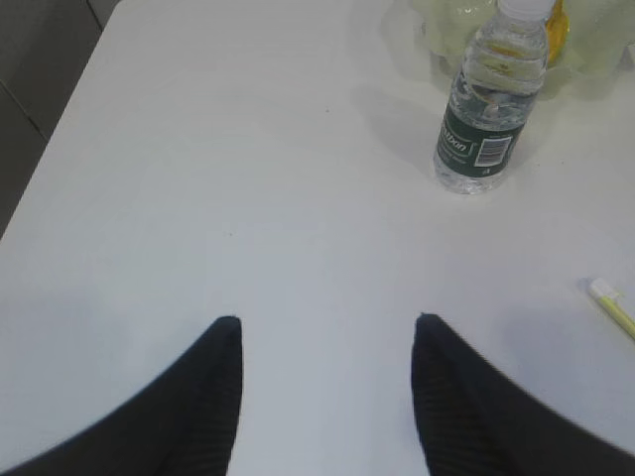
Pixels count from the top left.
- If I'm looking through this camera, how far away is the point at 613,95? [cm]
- 46.8 centimeters, roughly.
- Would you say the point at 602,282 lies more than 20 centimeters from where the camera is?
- yes
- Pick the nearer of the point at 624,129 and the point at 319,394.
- The closer one is the point at 319,394.
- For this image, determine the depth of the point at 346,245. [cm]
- Estimated at 38.9 centimeters.
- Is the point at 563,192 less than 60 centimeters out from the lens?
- yes
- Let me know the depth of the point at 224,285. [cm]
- About 37.4 centimeters.
